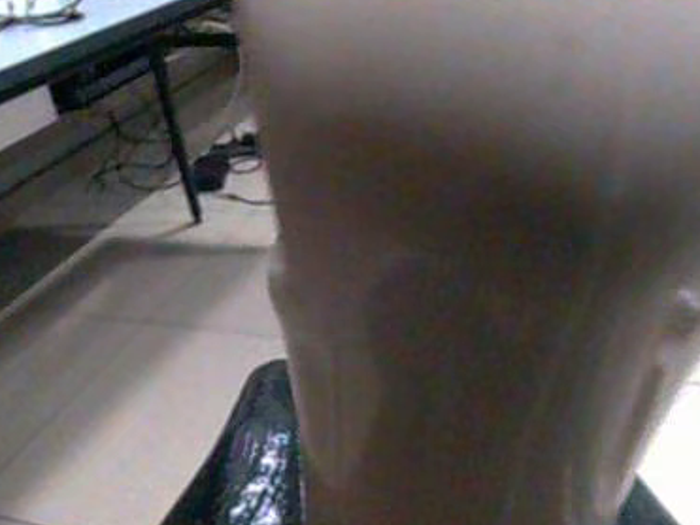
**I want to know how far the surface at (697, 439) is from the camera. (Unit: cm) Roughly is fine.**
99 centimeters

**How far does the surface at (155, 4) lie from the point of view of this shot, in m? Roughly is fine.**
0.78 meters

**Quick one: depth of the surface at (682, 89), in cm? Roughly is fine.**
6 centimeters

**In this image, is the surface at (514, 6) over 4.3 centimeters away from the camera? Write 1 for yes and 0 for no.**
1

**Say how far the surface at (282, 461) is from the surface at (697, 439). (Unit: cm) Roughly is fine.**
106 centimeters

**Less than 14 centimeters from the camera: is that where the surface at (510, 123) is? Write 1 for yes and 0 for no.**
1

